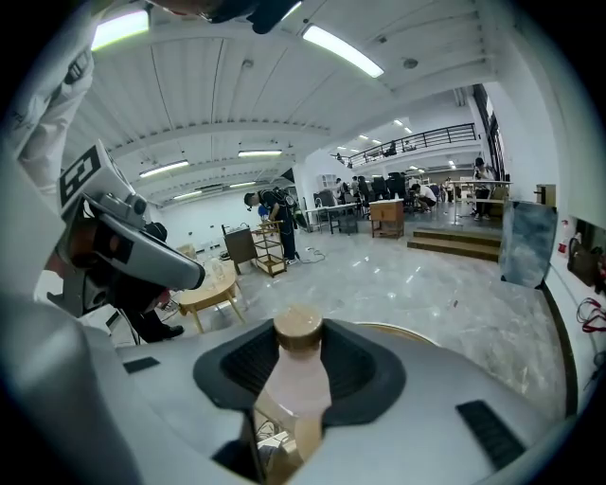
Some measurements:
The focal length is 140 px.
Between the spot at pixel (323, 167) and the spot at pixel (309, 381), how far is it, in m? Roughly is fine. Format: JSON
Answer: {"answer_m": 5.4}
Give the 3D distance separating the spot at pixel (336, 223) and the spot at pixel (221, 297). I need it in m. Roughly is fine. Format: JSON
Answer: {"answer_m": 4.0}
Using depth, how far is the spot at pixel (235, 150) from the spot at pixel (382, 278), in m? Roughly is fine. Format: JSON
Answer: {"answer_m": 4.4}
Which is farther from the spot the photo was taken from, the spot at pixel (382, 278) or the spot at pixel (235, 150)? Format: JSON
Answer: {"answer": "spot at pixel (235, 150)"}
How far away does the spot at pixel (221, 297) sit from the point where this was shot, in m? Roughly is fine. Format: JSON
Answer: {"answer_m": 1.0}
depth of the spot at pixel (309, 381)
I need it in m. Roughly is fine. Format: JSON
Answer: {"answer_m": 0.4}
I need to know: is the spot at pixel (224, 281) nearer the camera than the spot at pixel (323, 167) is? Format: JSON
Answer: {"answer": true}
